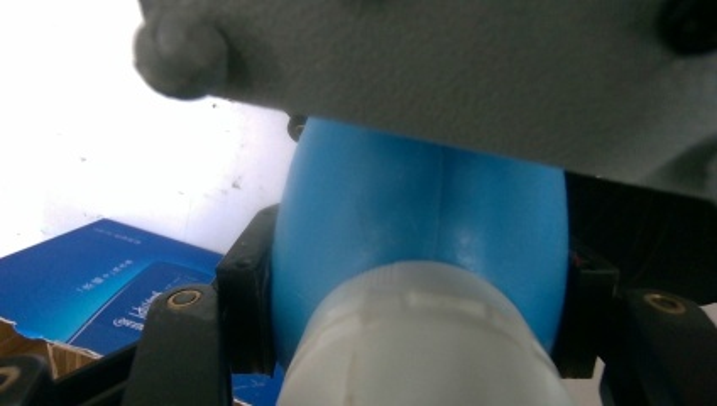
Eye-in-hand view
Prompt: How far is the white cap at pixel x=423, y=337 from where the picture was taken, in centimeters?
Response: 5.0cm

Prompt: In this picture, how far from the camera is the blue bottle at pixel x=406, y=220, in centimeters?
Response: 6.7cm

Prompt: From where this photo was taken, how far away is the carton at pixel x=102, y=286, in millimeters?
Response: 279mm

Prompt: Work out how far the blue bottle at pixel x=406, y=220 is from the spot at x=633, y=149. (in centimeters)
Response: 3.5cm

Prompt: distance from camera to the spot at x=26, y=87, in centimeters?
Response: 34.3cm

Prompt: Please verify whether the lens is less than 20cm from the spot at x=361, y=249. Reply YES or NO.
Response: YES

